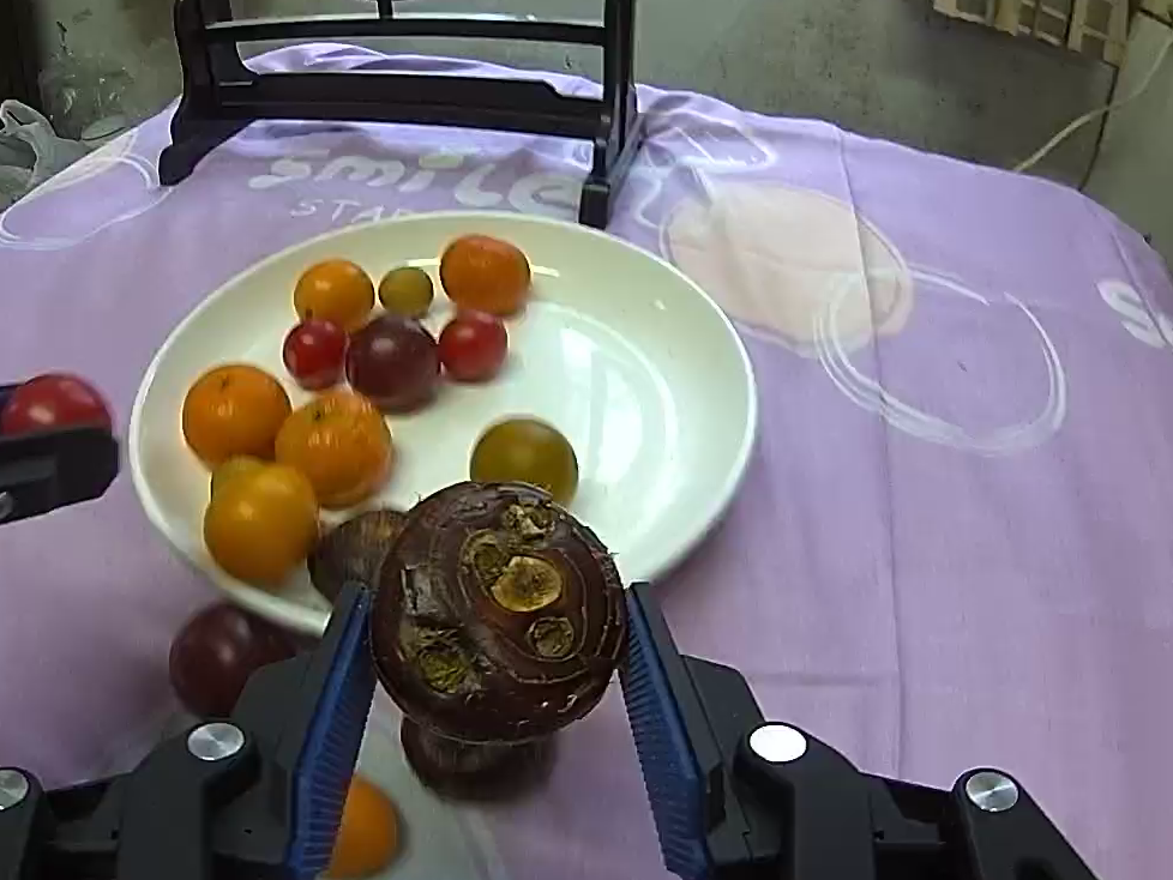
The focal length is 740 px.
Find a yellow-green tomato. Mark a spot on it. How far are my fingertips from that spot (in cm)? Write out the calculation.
Where the fingertips would meet: pixel (506, 621), depth: about 12.9 cm
Yellow-green tomato: pixel (518, 451), depth: about 25.0 cm
Ahead = object depth - fingertip depth = 25.0 - 12.9 = 12.1 cm
Right of the fingertips: about 0.5 cm
Down from the fingertips: about -2.5 cm
Straight-line distance = sqrt(ahead^2 + right^2 + down^2) = sqrt(12.1^2 + 0.5^2 + (-2.5)^2) = 12.4 cm
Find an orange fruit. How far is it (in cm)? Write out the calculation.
Location: (331, 435)
Edge pixels: (300, 406), (380, 486)
Size in the image = sqrt((380 - 300)^2 + (486 - 406)^2) = 113 px
Physical size: about 4.2 cm
Distance = focal length * physical size / size in the image = 740 * 4.2 / 113 = 27.5 cm
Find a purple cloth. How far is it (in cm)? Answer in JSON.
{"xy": [1005, 532], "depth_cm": 25.4}
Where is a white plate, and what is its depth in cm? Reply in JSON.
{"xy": [625, 354], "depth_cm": 33.7}
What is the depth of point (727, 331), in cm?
30.7
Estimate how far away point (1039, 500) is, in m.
0.263
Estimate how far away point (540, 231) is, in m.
0.377
